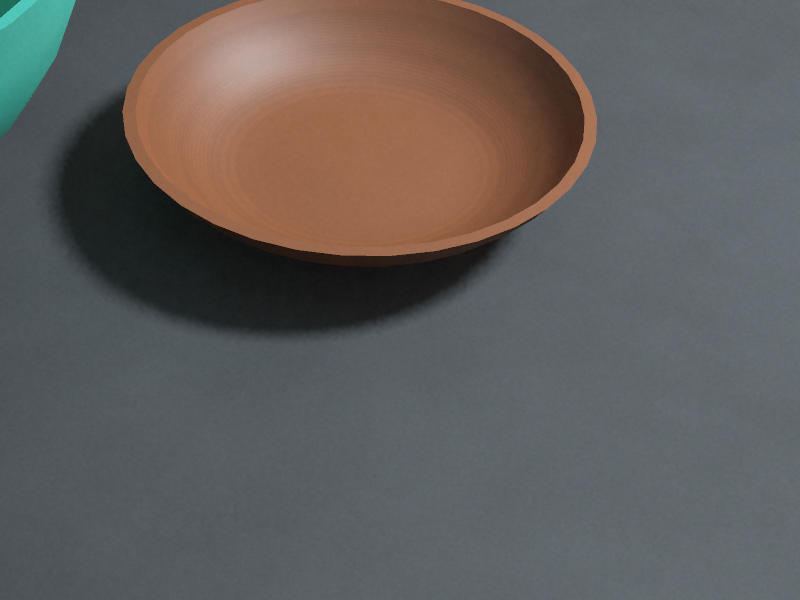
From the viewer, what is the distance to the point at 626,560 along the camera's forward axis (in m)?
0.26

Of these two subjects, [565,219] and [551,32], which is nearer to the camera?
[565,219]

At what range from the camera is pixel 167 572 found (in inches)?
9.93

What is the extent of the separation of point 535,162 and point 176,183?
0.288 feet

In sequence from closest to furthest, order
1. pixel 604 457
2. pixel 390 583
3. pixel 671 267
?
1. pixel 390 583
2. pixel 604 457
3. pixel 671 267

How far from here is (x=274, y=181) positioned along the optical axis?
334 millimetres

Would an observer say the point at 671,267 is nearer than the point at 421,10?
Yes

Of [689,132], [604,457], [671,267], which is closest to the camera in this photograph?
[604,457]

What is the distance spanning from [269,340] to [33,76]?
0.249 feet

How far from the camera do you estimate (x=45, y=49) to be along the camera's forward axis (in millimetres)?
289

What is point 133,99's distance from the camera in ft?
1.07

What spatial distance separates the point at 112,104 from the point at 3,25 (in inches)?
3.82

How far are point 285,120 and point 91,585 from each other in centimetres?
14.6

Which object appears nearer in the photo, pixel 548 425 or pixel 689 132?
pixel 548 425

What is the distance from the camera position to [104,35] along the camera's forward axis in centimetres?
38.8

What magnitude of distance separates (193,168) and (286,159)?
25 millimetres

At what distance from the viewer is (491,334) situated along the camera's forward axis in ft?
0.99

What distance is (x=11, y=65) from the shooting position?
275mm

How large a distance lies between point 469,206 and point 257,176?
5.3 centimetres

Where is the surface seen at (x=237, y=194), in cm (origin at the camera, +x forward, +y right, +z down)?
(32.9, -3.9, -2.6)

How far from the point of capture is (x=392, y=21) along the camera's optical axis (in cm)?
37.0

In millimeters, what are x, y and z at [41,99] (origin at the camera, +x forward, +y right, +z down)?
(363, -96, -54)

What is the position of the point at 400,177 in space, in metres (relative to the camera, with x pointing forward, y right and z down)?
(0.338, 0.000, -0.030)
